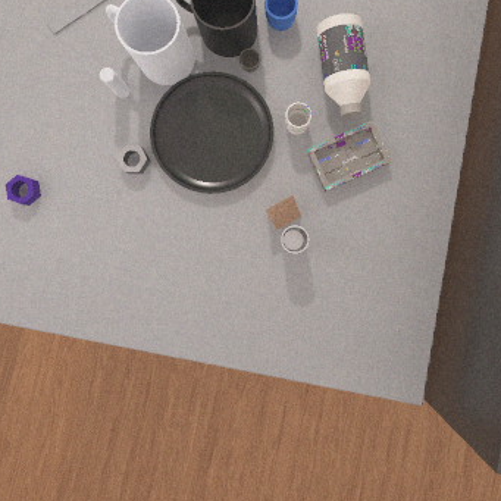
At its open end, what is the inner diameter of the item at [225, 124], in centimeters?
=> 17.3cm
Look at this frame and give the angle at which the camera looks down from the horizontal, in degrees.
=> 87°
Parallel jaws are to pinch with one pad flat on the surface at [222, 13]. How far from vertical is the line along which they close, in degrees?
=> 1°
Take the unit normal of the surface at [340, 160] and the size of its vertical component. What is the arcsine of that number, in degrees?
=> 90°
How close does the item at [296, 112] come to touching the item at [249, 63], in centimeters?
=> 8.4cm
